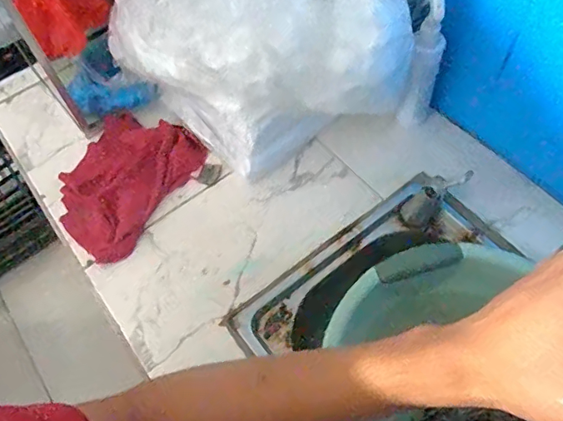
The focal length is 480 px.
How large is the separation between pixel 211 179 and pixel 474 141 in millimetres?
418

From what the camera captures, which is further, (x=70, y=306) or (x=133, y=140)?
(x=70, y=306)

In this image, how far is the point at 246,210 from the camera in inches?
28.75

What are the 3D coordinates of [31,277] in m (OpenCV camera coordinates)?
(-0.861, 0.231, 1.675)

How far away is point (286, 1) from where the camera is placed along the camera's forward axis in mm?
509

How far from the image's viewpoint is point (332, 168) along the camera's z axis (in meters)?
0.77

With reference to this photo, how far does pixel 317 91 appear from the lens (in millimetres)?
610

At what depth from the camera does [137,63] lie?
0.66 metres

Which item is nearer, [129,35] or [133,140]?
[129,35]

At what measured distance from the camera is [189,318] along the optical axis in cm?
65.5

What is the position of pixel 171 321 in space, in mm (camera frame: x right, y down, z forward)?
(-150, 151, 660)

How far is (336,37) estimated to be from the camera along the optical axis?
0.55 meters

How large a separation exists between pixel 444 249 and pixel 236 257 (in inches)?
11.20

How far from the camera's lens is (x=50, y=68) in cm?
90.8

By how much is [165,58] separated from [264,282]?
1.051 feet

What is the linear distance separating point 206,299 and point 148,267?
0.10 m

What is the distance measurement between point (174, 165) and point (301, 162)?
0.665 feet

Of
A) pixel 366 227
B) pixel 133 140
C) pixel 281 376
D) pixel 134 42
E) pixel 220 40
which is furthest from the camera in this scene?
pixel 133 140

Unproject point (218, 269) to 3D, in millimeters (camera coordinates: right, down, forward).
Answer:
(-89, 83, 688)

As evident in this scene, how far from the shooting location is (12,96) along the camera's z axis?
0.90 m

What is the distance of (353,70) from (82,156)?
490 mm

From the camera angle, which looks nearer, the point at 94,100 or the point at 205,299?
the point at 205,299

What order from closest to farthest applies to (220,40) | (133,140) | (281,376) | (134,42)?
(281,376) → (220,40) → (134,42) → (133,140)
